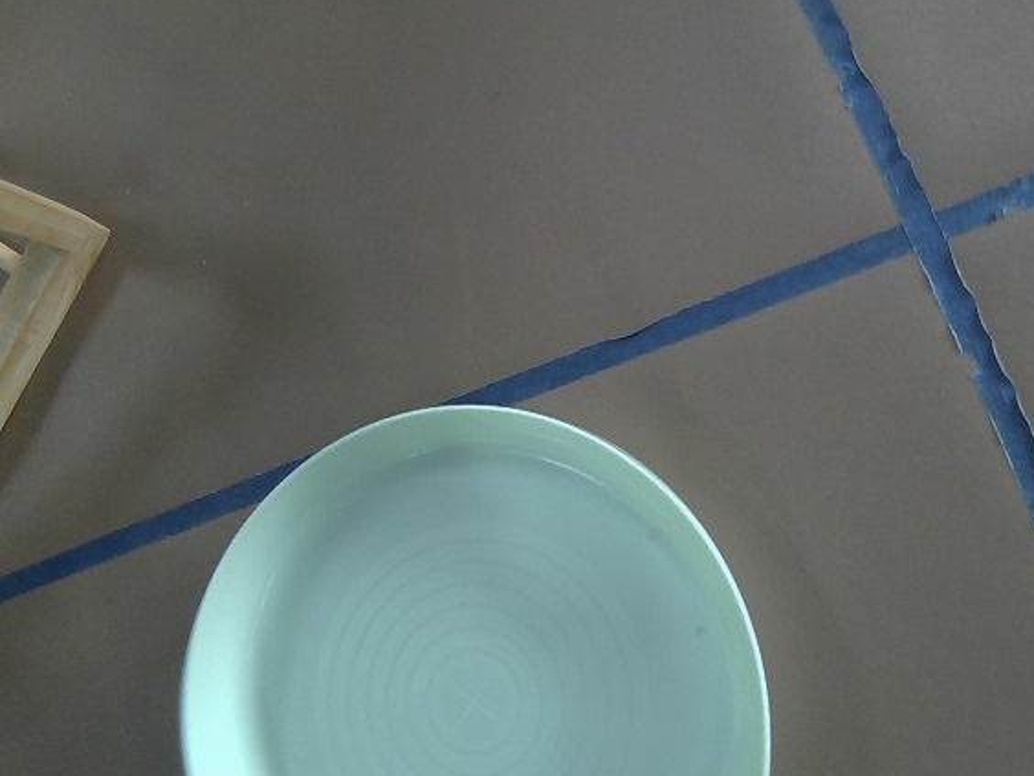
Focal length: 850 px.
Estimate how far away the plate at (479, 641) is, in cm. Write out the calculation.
Real size ~ 18.1 cm
Edges: (195, 622), (750, 622)
Size in the image = 750 - 195 = 555 px
Distance = focal length * real size / size in the image = 850 * 18.1 / 555 = 27.7 cm
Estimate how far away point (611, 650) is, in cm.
26.6
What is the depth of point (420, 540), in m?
0.285
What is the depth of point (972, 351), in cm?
25.5
